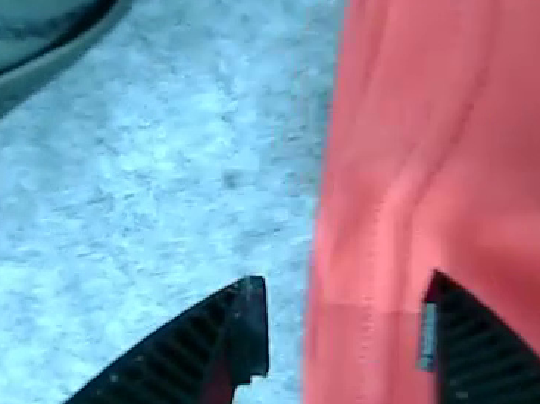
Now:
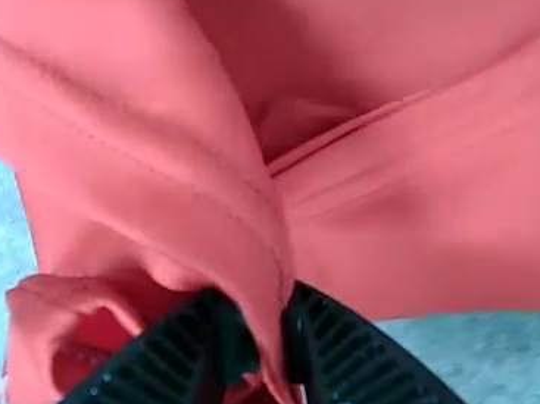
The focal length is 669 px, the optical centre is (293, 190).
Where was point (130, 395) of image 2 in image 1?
on the gripper
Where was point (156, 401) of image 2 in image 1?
on the gripper
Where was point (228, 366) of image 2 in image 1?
on the gripper
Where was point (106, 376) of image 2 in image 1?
on the gripper
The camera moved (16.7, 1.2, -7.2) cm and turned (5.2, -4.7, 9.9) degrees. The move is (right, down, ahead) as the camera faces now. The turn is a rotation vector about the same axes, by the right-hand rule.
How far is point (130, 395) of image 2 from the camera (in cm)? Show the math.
Match in image 1: it moves with the camera, so can't triangulate
Depth by eye ≈ 9.6 cm
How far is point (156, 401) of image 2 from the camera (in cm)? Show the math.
Match in image 1: it moves with the camera, so can't triangulate
Depth by eye ≈ 9.6 cm
